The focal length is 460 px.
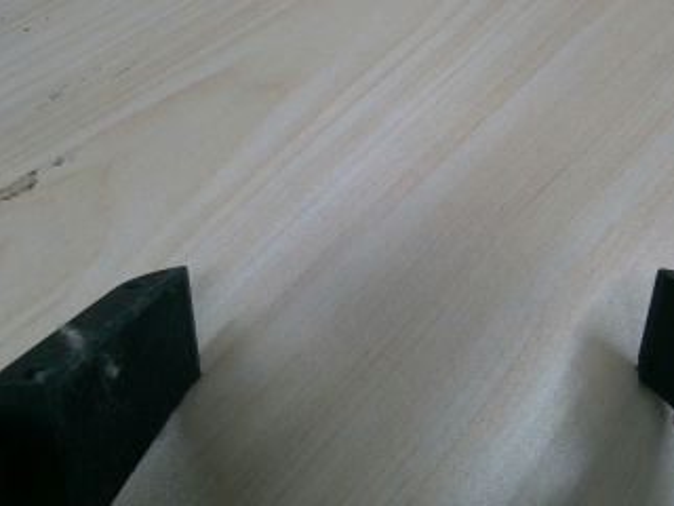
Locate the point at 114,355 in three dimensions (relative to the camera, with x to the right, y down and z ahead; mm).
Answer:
(-30, 14, 66)

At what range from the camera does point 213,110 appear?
0.451ft

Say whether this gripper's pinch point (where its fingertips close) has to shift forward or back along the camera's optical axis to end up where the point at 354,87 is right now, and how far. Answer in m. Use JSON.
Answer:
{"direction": "forward", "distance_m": 0.025}

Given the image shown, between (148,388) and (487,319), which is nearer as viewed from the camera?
(148,388)

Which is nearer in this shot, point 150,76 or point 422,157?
point 422,157

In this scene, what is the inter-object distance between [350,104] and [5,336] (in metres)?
0.105

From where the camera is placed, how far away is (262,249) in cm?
11.6

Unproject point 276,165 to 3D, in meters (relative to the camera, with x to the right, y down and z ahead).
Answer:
(-0.016, -0.024, 0.127)

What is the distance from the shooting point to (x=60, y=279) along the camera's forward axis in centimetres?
11.7

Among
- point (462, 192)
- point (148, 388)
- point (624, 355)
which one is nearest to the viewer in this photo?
point (148, 388)

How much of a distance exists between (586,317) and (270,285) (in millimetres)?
75

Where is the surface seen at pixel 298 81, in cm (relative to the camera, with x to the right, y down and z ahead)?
(-1.2, -5.2, 14.0)

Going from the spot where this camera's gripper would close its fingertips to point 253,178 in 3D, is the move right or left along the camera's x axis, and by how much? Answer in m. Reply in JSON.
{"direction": "left", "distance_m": 0.042}

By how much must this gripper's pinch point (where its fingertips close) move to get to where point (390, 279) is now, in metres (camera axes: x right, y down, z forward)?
(-0.007, -0.001, -0.002)

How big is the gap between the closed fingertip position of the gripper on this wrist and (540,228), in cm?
3.5

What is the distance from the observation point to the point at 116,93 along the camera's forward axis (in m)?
0.143

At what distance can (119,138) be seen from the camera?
0.445ft

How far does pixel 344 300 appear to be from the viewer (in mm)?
109

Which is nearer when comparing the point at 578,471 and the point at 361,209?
the point at 578,471

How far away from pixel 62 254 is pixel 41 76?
0.066 m

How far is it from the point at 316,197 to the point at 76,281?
0.062m

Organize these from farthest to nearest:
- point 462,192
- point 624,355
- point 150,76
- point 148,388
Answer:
point 150,76 > point 462,192 > point 624,355 > point 148,388

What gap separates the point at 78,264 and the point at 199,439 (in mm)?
55

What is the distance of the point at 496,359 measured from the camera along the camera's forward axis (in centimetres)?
10.0

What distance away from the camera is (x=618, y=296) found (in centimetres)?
10.4

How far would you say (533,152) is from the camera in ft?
0.402

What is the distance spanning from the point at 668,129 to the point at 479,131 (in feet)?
0.180
